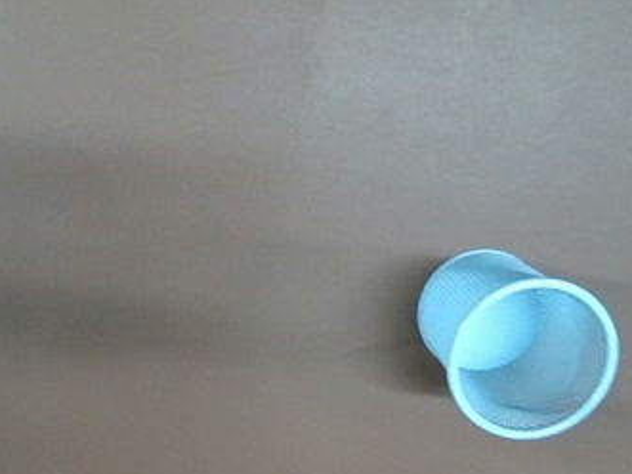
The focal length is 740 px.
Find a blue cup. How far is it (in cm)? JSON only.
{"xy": [524, 343], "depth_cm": 47.8}
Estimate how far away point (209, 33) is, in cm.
43.2
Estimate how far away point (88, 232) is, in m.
0.466
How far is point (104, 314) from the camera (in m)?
0.481
